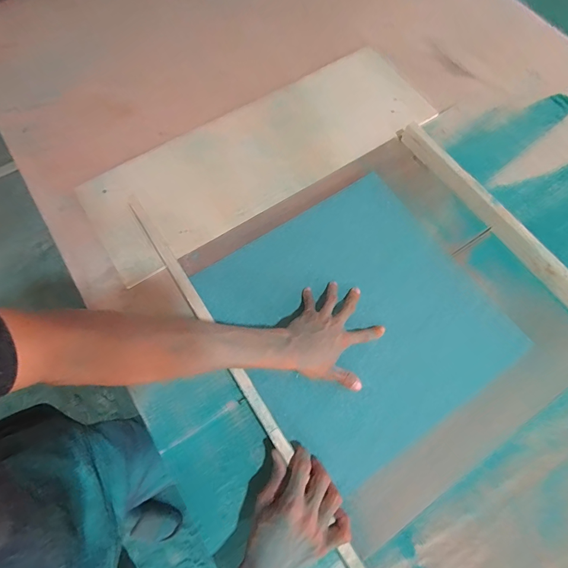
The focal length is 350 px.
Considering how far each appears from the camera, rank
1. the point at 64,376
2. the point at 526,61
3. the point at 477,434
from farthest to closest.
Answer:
1. the point at 526,61
2. the point at 477,434
3. the point at 64,376

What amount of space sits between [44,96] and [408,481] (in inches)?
39.86

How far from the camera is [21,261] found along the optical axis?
1569 mm

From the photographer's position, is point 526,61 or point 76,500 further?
point 526,61

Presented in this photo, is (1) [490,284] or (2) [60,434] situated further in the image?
(1) [490,284]

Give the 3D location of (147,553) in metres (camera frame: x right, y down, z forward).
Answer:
(-0.444, 0.879, 1.148)

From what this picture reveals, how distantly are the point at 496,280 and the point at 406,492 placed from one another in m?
0.377

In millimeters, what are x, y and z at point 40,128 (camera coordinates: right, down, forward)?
(-517, -329, 748)

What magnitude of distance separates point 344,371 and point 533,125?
667mm

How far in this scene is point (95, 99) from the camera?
2.551 feet

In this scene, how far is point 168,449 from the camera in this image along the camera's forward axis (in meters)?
0.524

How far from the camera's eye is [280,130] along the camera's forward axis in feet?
2.338

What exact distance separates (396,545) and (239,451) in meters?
0.248

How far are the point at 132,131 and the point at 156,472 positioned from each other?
2.224 feet

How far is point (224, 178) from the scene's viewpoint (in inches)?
26.82

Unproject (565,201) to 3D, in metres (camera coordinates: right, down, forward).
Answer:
(0.539, -0.158, 0.673)

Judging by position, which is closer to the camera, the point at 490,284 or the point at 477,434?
the point at 477,434

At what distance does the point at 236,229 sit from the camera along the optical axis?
0.647 metres

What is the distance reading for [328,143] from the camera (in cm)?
70.5

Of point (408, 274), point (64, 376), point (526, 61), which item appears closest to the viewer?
point (64, 376)

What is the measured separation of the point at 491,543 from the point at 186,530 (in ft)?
3.367

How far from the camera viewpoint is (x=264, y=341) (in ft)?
1.437

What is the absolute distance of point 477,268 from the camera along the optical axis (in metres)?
0.620
